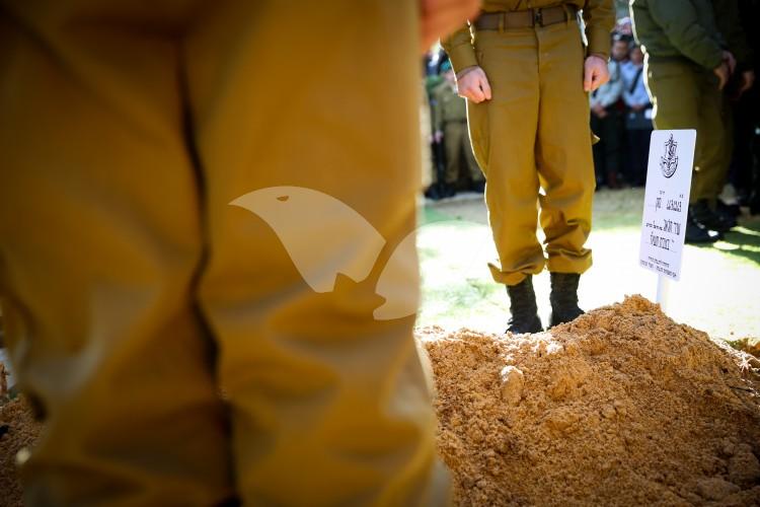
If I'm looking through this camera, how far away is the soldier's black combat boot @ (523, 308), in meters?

I'd say 2.661m.

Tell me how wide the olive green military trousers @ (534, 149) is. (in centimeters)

Probably around 39.7cm.

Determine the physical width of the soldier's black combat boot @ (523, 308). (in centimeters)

10.1cm, roughly.

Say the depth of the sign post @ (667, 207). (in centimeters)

Maybe 236.9cm.

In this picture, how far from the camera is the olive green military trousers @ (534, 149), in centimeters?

257.4cm, roughly.

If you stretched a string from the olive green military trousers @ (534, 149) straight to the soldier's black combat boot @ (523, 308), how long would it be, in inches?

It comes to 22.9in.

